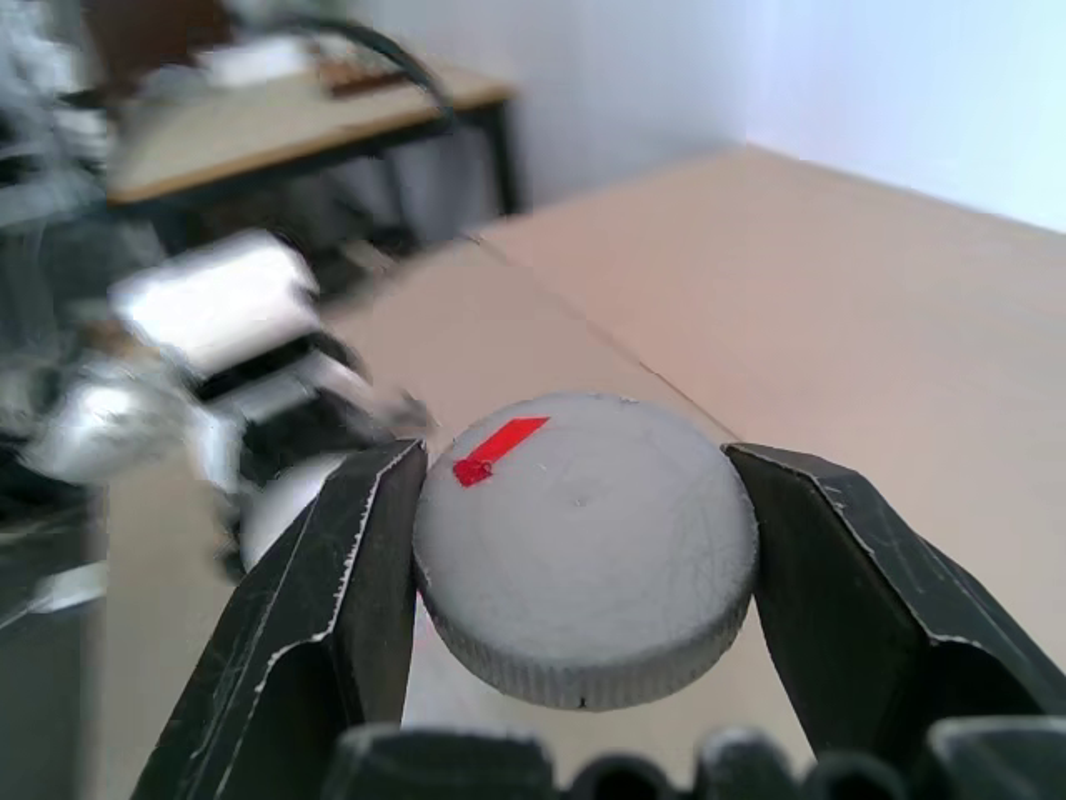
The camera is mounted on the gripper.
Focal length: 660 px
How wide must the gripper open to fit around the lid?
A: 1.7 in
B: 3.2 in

A

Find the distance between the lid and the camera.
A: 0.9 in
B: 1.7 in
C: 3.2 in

C

